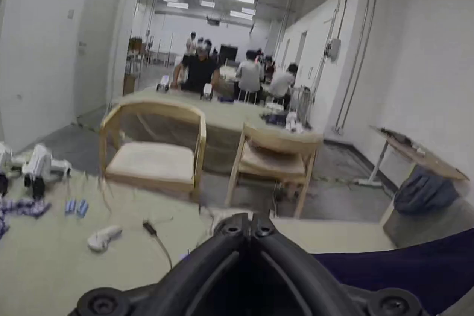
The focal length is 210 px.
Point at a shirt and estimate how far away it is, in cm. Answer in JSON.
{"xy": [249, 72], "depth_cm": 451.8}
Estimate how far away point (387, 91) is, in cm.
285.0
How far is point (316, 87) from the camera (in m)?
4.264
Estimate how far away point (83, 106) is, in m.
2.341
